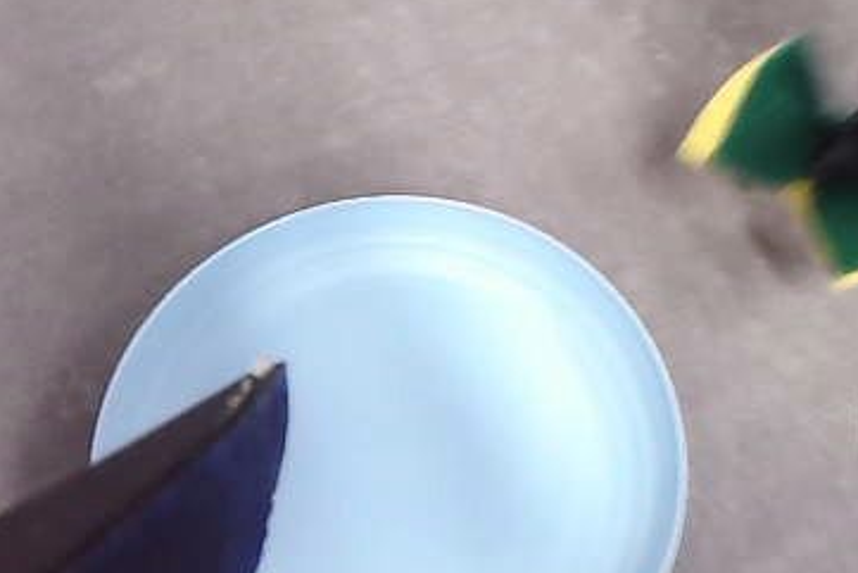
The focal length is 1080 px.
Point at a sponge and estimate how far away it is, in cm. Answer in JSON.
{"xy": [764, 129], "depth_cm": 46.3}
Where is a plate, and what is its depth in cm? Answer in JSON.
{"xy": [483, 486], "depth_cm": 39.1}
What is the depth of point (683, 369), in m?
0.439
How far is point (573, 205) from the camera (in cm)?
47.5
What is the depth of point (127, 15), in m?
0.485
